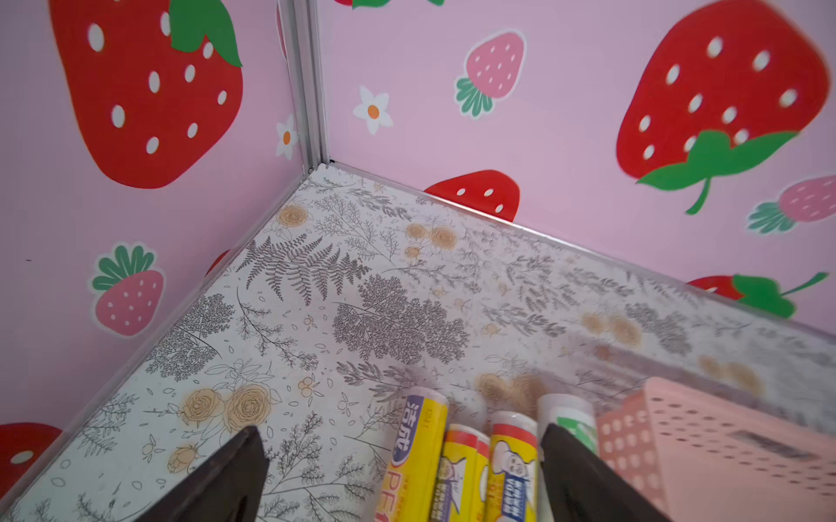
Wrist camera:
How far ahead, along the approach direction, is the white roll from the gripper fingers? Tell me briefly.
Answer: Estimated 11.0 centimeters.
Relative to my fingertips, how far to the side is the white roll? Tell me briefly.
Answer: I'd say 13.5 centimeters right.
